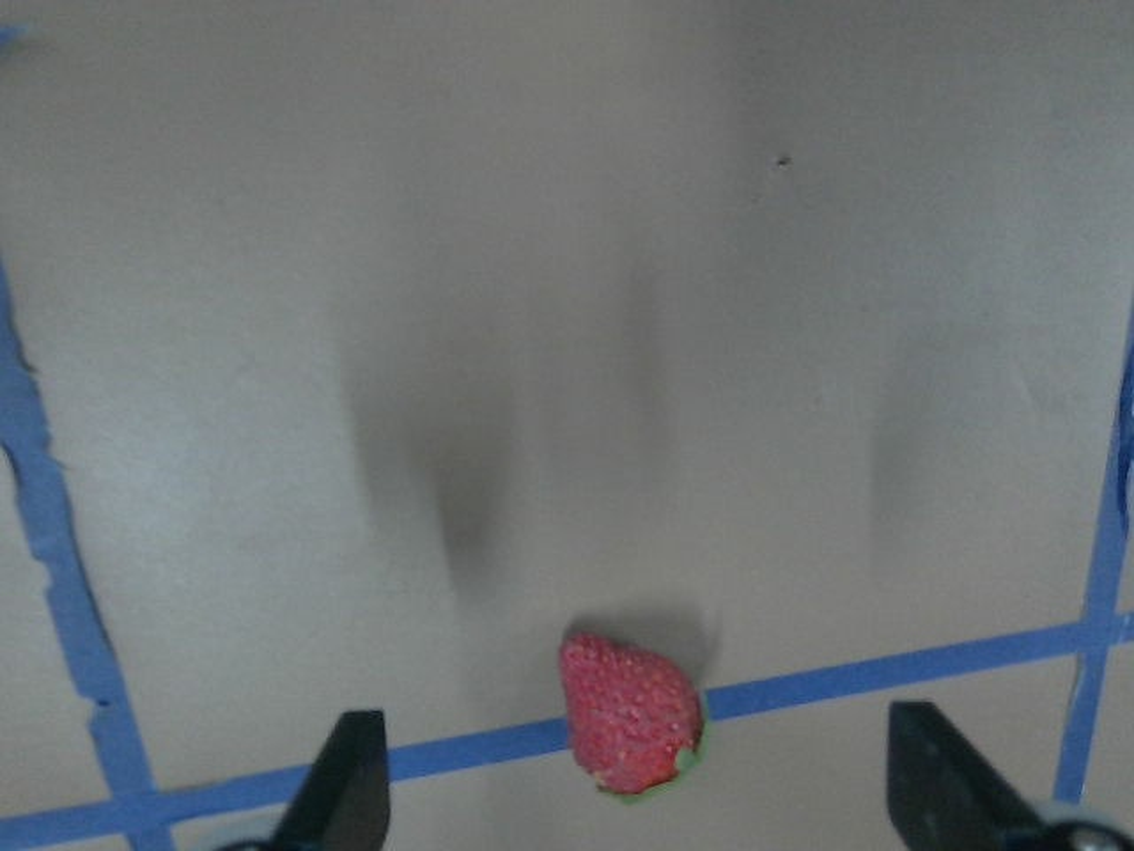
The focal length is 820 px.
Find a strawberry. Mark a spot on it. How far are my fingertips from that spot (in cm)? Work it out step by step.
Where the fingertips would meet: at (632, 724), depth: about 16.0 cm
Strawberry: at (635, 722), depth: about 17.8 cm
Ahead = object depth - fingertip depth = 17.8 - 16.0 = 1.8 cm
Right of the fingertips: about 0.2 cm
Down from the fingertips: about 0.6 cm
Straight-line distance = sqrt(ahead^2 + right^2 + down^2) = sqrt(1.8^2 + 0.2^2 + 0.6^2) = 1.9 cm
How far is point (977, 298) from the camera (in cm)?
18.7
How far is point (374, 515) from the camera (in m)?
0.18
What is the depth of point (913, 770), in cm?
13.5
